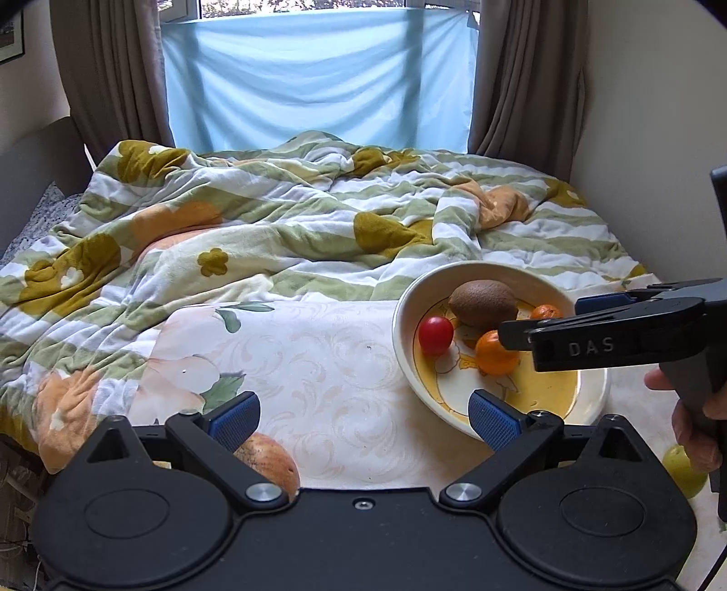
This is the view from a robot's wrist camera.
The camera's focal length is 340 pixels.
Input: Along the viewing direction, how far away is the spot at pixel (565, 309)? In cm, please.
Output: approx. 28.6 cm
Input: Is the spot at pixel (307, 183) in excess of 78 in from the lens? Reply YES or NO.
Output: NO
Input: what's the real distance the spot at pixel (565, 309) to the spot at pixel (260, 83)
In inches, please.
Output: approx. 53.5 in
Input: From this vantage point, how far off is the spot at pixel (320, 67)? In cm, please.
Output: approx. 105.1 cm
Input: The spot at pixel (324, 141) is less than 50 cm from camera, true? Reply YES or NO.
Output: NO
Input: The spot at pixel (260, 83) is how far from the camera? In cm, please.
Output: approx. 107.1 cm
